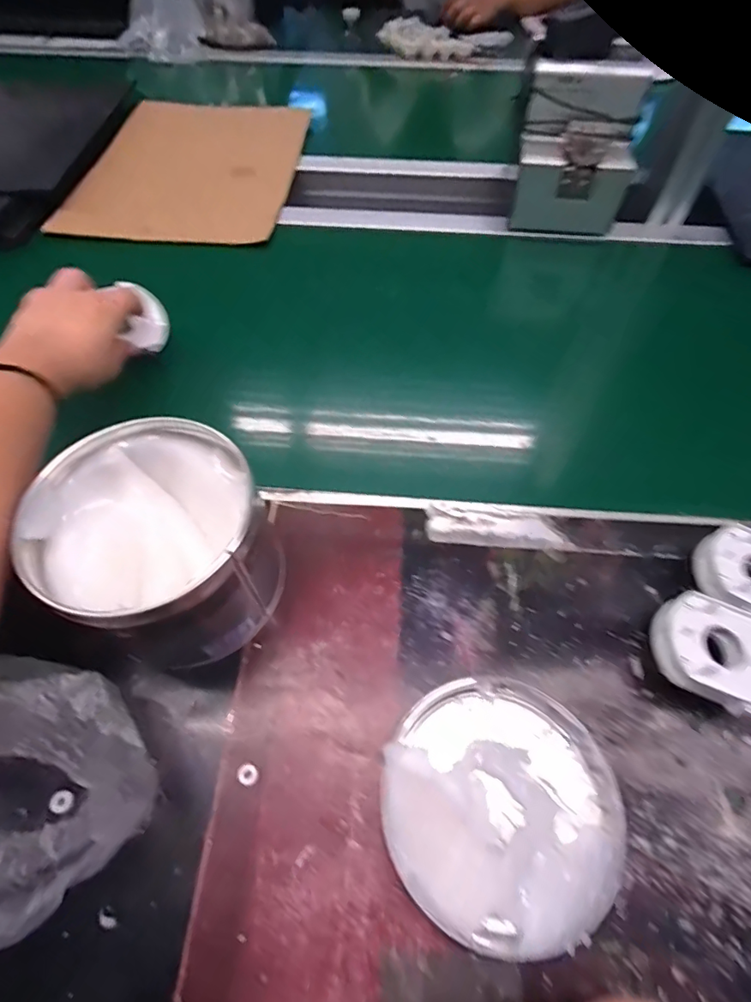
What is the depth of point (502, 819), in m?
0.26
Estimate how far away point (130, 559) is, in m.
0.25
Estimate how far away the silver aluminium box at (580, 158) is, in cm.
56.8
